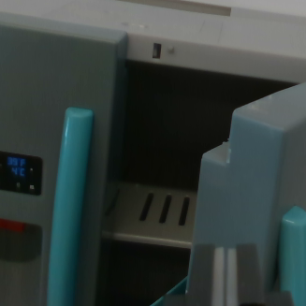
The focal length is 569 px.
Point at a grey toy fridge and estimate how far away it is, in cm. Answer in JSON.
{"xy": [206, 35], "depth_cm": 41.9}
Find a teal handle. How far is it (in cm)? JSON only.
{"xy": [70, 203], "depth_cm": 37.6}
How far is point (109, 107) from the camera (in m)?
0.377
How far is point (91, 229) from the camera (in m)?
0.401
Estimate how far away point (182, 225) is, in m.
0.494
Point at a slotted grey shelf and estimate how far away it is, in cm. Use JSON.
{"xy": [154, 211], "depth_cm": 51.1}
